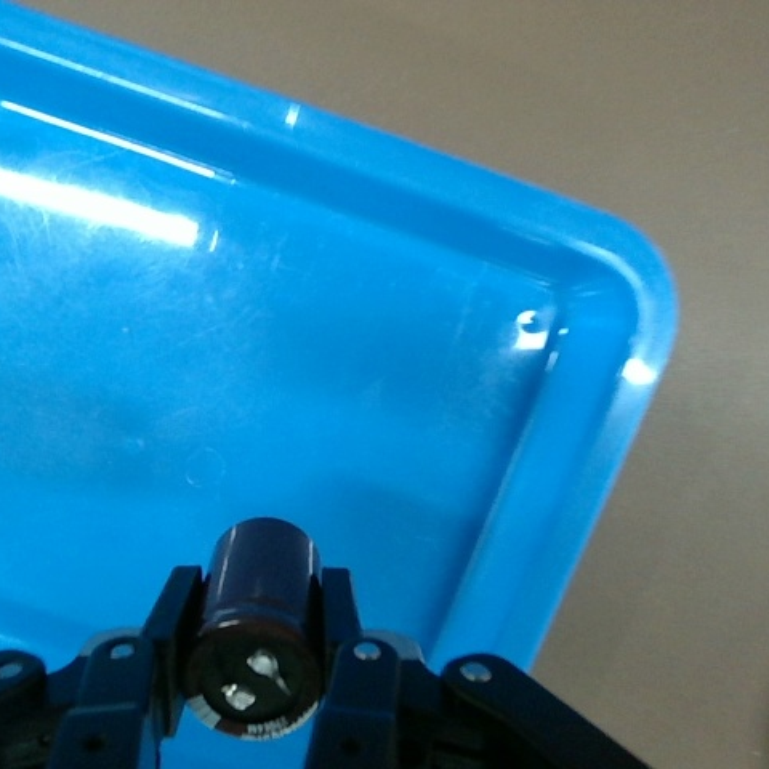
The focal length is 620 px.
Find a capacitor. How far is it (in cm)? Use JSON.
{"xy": [257, 617], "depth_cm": 13.0}
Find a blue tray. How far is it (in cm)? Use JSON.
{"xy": [103, 322], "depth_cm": 23.3}
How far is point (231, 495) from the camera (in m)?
0.245
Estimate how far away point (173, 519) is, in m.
0.247
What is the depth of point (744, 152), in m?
0.224
